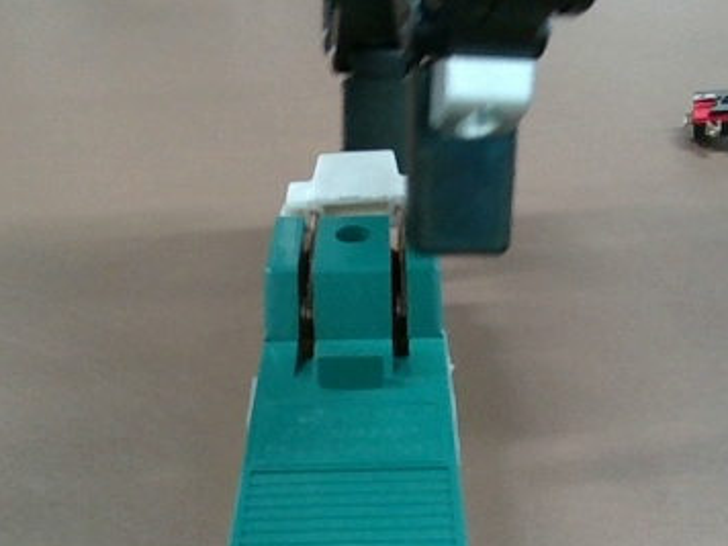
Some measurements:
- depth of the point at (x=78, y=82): 17.9 inches.
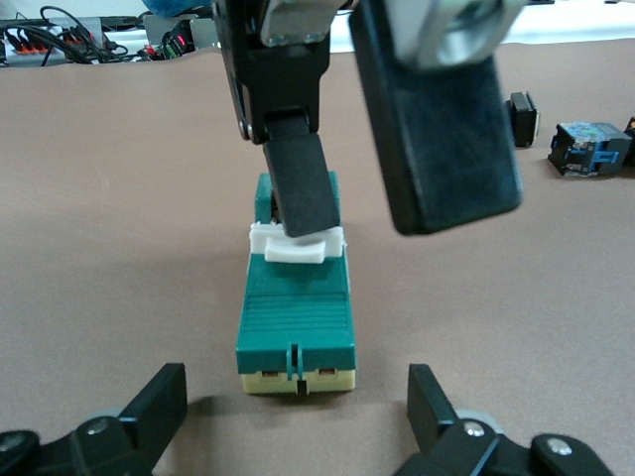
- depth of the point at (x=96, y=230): 9.8 inches.
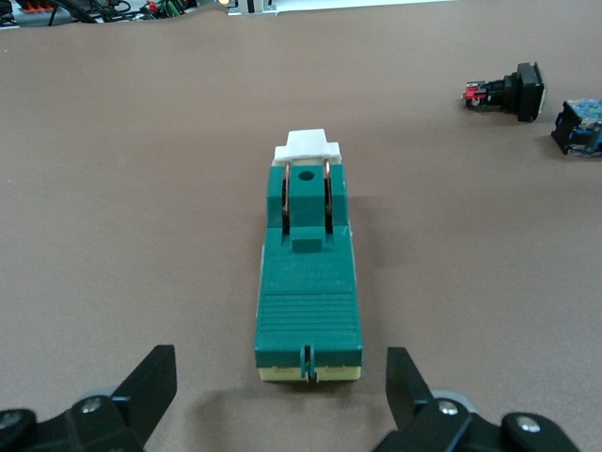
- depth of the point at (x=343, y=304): 6.1 inches.
